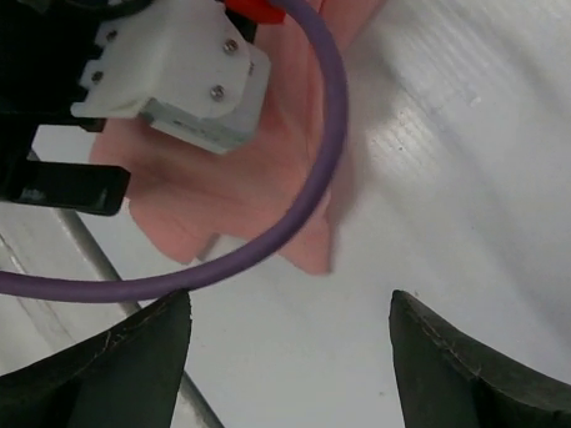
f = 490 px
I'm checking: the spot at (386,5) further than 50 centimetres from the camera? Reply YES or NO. NO
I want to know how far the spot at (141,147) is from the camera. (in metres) 0.309
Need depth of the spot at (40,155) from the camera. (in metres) 0.412
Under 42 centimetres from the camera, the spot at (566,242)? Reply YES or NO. YES
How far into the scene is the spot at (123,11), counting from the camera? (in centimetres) 20.2
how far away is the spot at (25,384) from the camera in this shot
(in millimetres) 78
